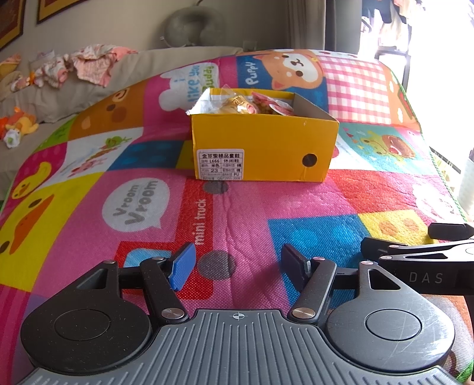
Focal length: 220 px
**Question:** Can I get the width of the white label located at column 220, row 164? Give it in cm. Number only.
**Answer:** 5.1

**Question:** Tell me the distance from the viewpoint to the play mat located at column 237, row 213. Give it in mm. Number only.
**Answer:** 206

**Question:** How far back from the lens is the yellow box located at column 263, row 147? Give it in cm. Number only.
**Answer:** 22.7

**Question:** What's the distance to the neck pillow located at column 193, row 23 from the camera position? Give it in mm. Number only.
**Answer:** 908

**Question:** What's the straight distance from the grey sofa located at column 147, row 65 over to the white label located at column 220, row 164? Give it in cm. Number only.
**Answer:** 98.8

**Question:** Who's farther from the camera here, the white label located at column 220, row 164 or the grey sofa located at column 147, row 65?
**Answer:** grey sofa

